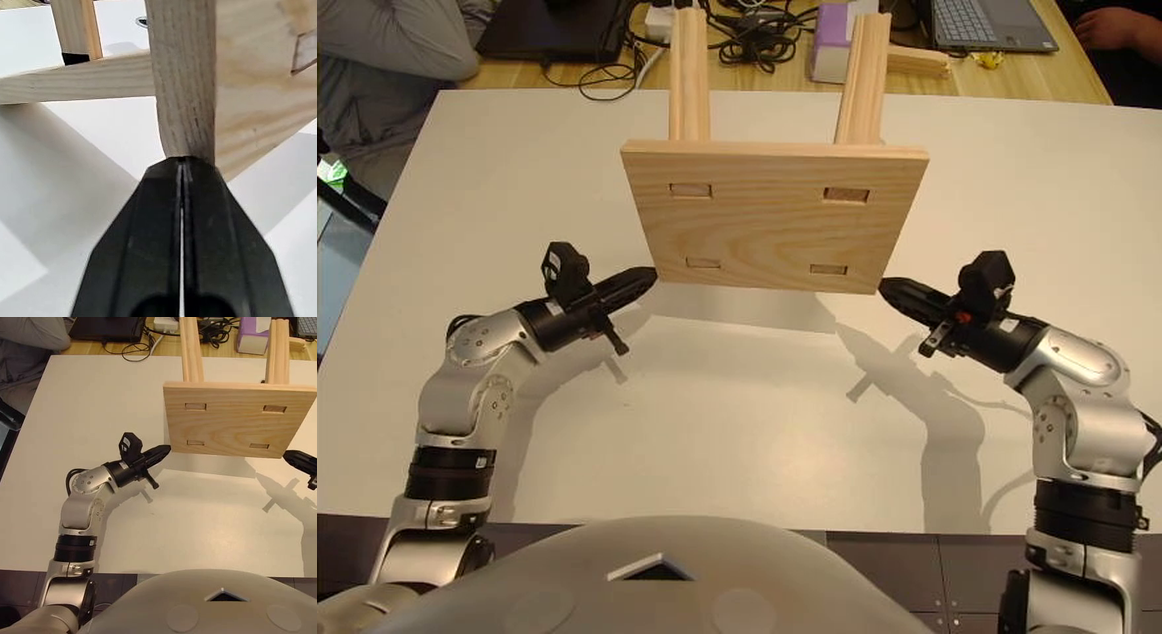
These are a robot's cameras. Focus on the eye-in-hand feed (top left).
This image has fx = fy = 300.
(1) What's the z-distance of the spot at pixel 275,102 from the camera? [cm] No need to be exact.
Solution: Roughly 10 cm from the viewpoint.
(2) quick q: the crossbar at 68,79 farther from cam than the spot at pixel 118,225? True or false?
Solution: true
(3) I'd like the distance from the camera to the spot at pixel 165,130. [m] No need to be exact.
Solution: 0.10 m.
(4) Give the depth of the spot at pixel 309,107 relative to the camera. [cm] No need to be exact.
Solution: The spot at pixel 309,107 sits about 12 cm away.
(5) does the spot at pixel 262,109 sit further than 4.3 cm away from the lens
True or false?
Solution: true
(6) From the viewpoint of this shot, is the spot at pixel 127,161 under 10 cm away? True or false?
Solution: false
